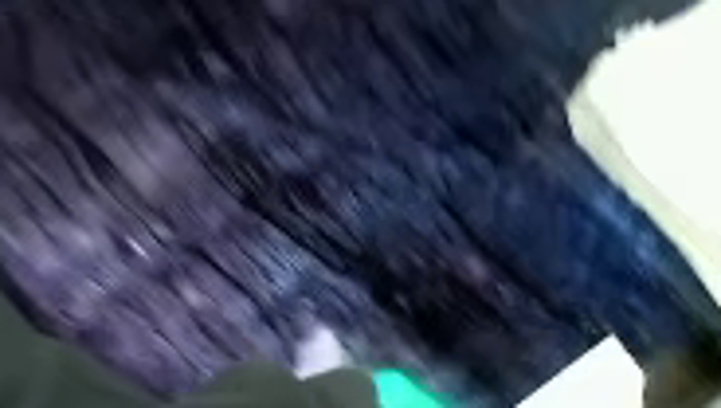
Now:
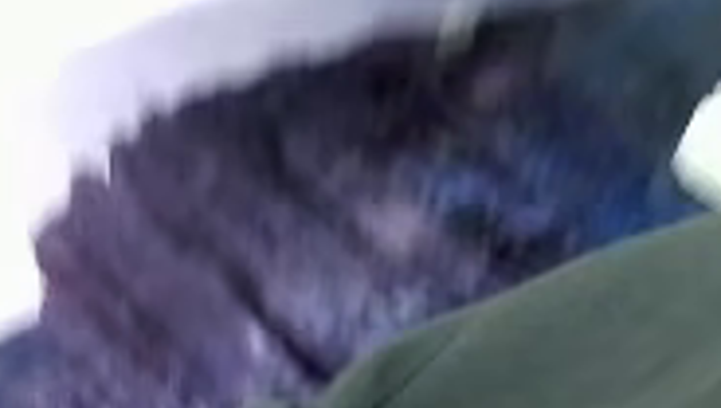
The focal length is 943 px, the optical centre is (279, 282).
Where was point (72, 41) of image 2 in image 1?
out of view
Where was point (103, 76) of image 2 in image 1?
out of view
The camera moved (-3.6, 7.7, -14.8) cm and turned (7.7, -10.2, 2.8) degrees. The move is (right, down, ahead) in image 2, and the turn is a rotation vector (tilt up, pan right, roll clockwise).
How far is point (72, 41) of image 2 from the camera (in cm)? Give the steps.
Match in image 1: out of view, so can't triangulate
Depth by eye ~ 78.4 cm
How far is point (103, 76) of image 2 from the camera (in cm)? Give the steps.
Match in image 1: out of view, so can't triangulate
Depth by eye ~ 76.7 cm
